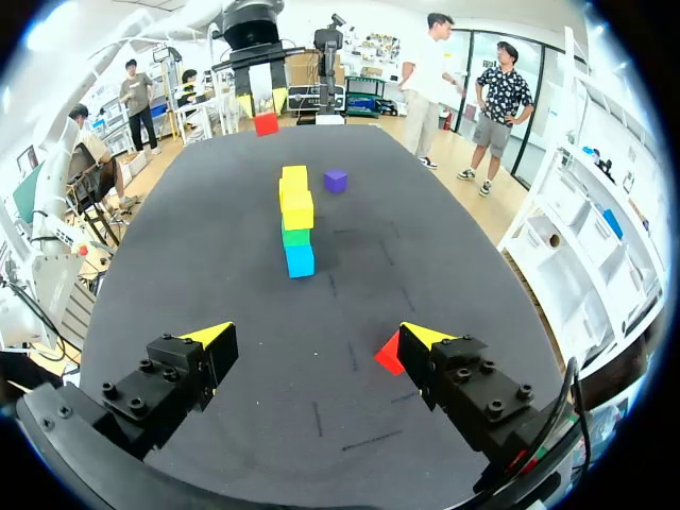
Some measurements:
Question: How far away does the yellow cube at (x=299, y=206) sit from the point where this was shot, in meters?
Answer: The yellow cube at (x=299, y=206) sits 0.22 m from the camera.

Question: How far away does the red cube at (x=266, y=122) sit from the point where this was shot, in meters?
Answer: The red cube at (x=266, y=122) sits 0.26 m from the camera.

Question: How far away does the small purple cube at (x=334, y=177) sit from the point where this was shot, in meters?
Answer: The small purple cube at (x=334, y=177) sits 0.38 m from the camera.

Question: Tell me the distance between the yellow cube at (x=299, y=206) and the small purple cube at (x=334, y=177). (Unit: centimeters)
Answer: The distance from the yellow cube at (x=299, y=206) to the small purple cube at (x=334, y=177) is 18 cm.

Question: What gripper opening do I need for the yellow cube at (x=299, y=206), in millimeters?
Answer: The real-world width of the yellow cube at (x=299, y=206) is close to 29 mm.

